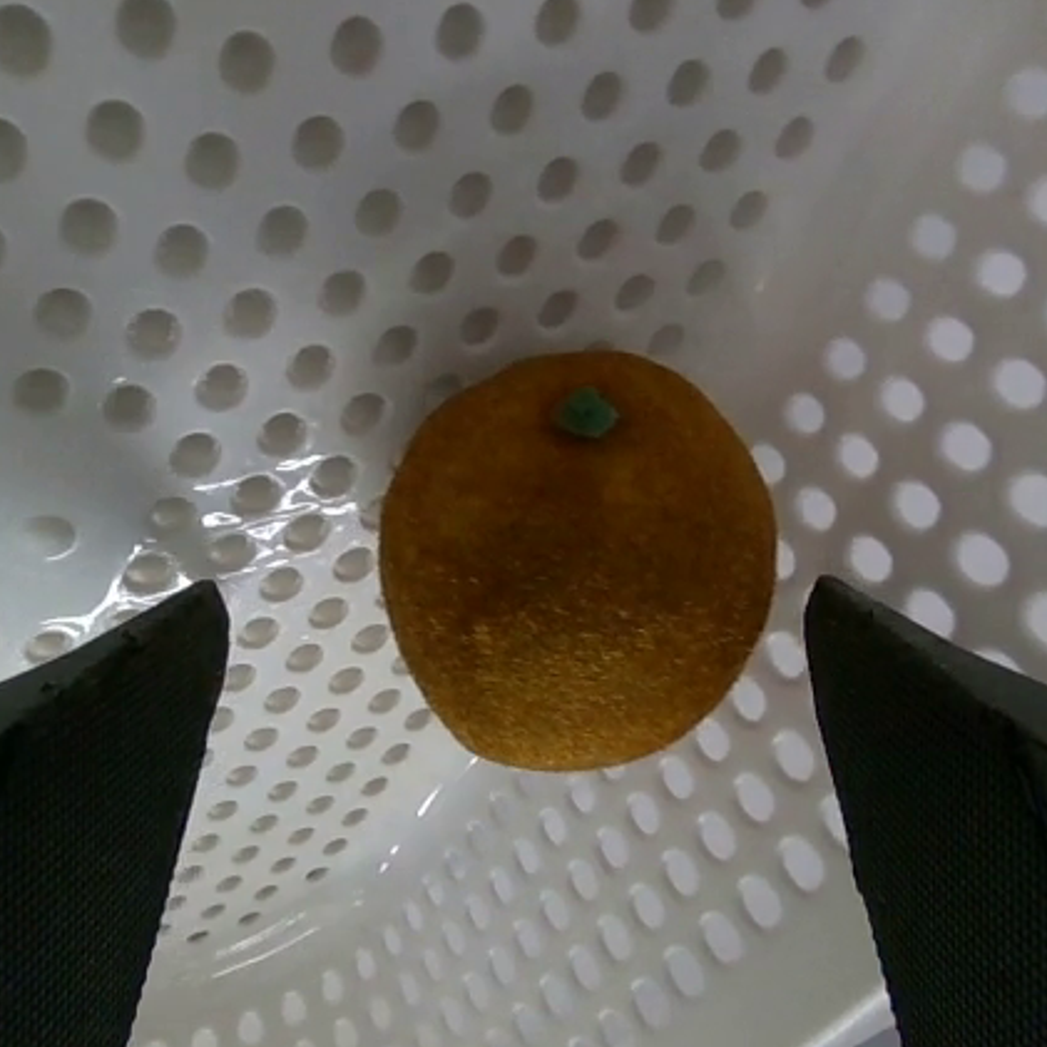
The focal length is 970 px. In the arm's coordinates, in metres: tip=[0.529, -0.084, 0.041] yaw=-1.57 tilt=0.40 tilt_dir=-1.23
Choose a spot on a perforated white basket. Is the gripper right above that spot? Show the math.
Perforated white basket: pixel (93, 175)
Where the gripper would land: (502, 583)
Offset right in the image ≈ -0.040 m
Offset up in the image ≈ 0.064 m
Image right, in the arm's axes = (cos(yaw), sin(yaw)) = (cos(-1.57), sin(-1.57)) = (0.001, -1.000)
Image up, in the arm's axes = (-sin(yaw), cos(yaw)) = (1.000, 0.001)
Move = offset right × image right + offset up × image up = -0.040 × (0.001, -1.000) + 0.064 × (1.000, 0.001) = (0.064, 0.040) m
Target = tip + move = (0.529, -0.084) + (0.064, 0.040) = (0.593, -0.044) m
Distance to move = √(0.064² + 0.040²) = 0.075 m
Lined up (within 0.02 m)? 0.075 ≥ 0.02, so no
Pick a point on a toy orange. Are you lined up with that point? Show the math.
Toy orange: pixel (578, 560)
Where the gripper would land: (502, 583)
Offset right in the image ≈ 0.004 m
Offset up in the image ≈ 0.021 m
Image right, in the arm's axes = (cos(yaw), sin(yaw)) = (cos(-1.57), sin(-1.57)) = (0.001, -1.000)
Image up, in the arm's axes = (-sin(yaw), cos(yaw)) = (1.000, 0.001)
Move = offset right × image right + offset up × image up = 0.004 × (0.001, -1.000) + 0.021 × (1.000, 0.001) = (0.021, -0.004) m
Target = tip + move = (0.529, -0.084) + (0.021, -0.004) = (0.550, -0.088) m
Distance to move = √(0.021² + (-0.004)²) = 0.021 m
Lined up (within 0.02 m)? 0.021 ≥ 0.02, so no
